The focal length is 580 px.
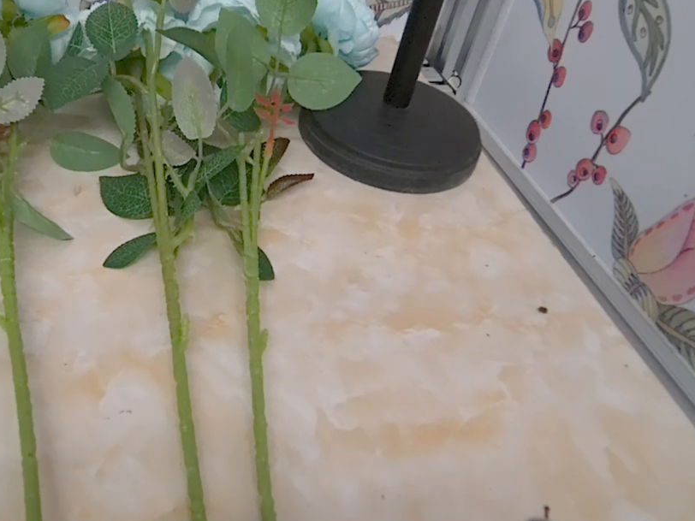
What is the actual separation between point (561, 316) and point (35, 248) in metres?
0.250

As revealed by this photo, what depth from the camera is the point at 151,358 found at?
21.8 centimetres

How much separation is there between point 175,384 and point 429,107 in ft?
0.815

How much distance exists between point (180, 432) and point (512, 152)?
0.378m

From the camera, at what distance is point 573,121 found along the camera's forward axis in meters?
0.442

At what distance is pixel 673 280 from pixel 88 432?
0.338m

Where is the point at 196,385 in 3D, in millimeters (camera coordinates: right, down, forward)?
(-60, 44, 216)

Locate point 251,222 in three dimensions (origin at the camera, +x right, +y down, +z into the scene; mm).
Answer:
(-47, -18, 265)

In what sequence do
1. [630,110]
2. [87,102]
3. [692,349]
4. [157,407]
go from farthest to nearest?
[630,110] → [692,349] → [87,102] → [157,407]

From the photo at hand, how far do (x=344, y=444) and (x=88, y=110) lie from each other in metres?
0.236

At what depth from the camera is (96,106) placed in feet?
1.067

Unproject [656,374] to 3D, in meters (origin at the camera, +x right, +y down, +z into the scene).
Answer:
(0.131, 0.046, 0.291)

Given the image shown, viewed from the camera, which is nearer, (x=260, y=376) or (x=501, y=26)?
(x=260, y=376)

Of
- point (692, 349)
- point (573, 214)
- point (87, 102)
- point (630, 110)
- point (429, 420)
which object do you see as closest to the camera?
point (429, 420)

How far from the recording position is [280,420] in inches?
8.53

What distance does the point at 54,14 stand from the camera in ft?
1.003

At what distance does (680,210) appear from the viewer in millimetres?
376

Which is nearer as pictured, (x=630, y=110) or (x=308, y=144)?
(x=308, y=144)

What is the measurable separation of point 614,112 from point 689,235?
8.9 centimetres

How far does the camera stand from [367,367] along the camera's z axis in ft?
0.806

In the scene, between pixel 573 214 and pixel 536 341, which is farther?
pixel 573 214

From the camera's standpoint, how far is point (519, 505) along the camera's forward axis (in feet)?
0.728

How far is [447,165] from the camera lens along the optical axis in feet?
1.143
